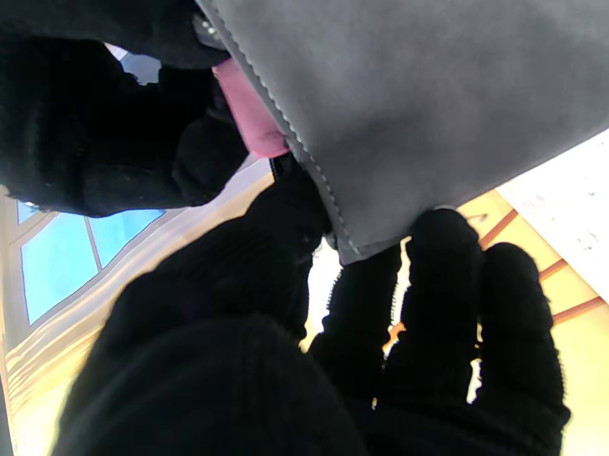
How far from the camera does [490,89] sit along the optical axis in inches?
4.32

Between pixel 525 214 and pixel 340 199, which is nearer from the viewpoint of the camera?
pixel 340 199

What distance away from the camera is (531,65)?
10.8 cm

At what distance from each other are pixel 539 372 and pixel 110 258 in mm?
772

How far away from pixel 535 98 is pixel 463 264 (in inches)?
2.39

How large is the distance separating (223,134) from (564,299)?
20.50 inches

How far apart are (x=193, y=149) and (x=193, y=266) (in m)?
0.061

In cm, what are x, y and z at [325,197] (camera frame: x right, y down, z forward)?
(0.6, -1.0, 10.8)

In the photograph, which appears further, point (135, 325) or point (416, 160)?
point (416, 160)

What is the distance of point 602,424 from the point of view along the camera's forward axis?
1.322 ft

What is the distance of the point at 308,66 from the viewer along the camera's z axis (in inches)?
3.91

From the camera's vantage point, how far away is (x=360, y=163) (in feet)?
0.361

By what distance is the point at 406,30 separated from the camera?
101 mm

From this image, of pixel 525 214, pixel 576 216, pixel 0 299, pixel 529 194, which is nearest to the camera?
pixel 576 216

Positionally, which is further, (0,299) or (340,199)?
(0,299)

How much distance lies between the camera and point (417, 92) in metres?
0.108

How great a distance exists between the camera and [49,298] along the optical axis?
0.749 meters

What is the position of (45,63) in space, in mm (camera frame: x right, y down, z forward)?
(-75, -48, 101)

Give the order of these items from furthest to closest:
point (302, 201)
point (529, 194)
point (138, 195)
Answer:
point (529, 194)
point (138, 195)
point (302, 201)

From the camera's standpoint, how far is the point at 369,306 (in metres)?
0.128

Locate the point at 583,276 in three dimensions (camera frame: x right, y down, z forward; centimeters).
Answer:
(36.4, 6.3, 44.0)
